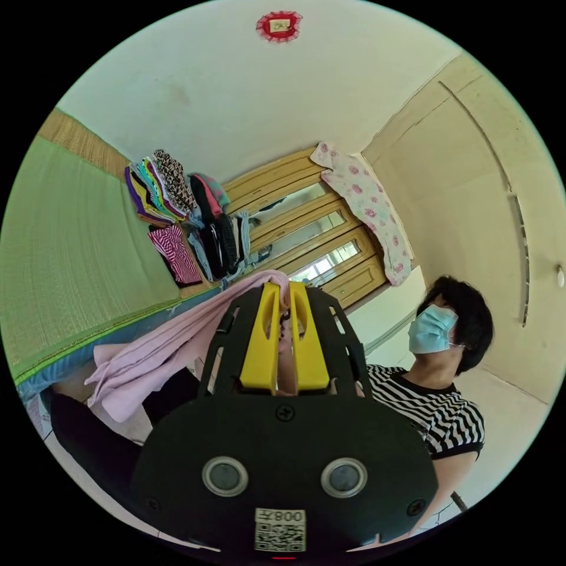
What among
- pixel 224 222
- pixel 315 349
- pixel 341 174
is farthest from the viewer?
pixel 341 174

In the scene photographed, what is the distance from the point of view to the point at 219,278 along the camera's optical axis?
1716mm

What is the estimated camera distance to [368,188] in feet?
7.08

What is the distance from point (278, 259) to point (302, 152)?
170.2cm

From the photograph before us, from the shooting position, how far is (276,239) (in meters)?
2.24

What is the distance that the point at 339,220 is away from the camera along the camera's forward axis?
2294 mm

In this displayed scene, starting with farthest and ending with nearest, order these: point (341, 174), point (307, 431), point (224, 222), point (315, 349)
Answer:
point (341, 174) → point (224, 222) → point (315, 349) → point (307, 431)

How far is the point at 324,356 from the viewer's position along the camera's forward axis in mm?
71

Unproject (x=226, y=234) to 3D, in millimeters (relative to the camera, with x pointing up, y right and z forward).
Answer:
(576, -633, 1665)

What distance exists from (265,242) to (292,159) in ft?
4.44

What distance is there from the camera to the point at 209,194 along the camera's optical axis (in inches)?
59.31

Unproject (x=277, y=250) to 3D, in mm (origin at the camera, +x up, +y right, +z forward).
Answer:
(536, -105, 2285)

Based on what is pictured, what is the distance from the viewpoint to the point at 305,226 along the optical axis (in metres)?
2.29

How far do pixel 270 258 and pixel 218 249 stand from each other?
2.668 ft

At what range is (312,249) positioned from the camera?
235.2cm

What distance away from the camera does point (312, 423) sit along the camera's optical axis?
0.04m

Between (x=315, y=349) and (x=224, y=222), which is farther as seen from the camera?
(x=224, y=222)

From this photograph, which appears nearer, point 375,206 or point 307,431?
point 307,431

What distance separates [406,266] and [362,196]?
1.39 meters

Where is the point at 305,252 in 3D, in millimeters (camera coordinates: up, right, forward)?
(528, 294, 2355)

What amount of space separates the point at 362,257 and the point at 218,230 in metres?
2.08

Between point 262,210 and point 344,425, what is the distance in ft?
8.06

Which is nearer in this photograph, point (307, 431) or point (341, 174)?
point (307, 431)
